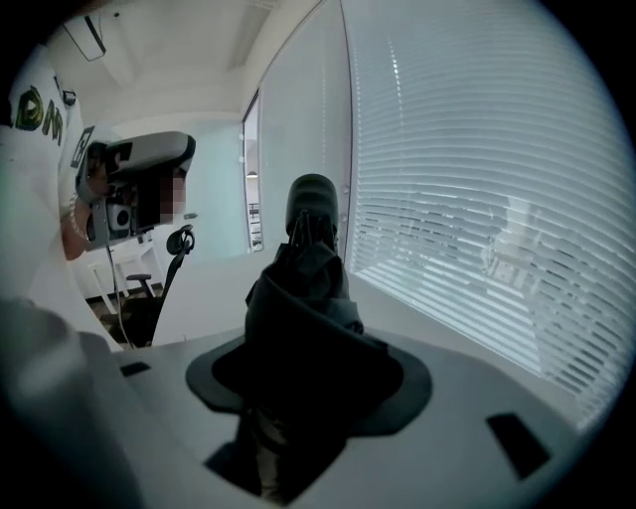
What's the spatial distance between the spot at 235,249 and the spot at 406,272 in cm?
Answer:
Roughly 227.4 centimeters.
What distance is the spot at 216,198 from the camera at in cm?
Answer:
Roughly 190.3 centimeters.
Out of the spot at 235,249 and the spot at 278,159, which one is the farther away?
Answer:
The spot at 235,249.
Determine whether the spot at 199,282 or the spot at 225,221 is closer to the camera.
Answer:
The spot at 199,282.
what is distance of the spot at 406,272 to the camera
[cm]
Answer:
Roughly 41.4 centimeters.
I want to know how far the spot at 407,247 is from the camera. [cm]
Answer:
Roughly 39.7 centimeters.
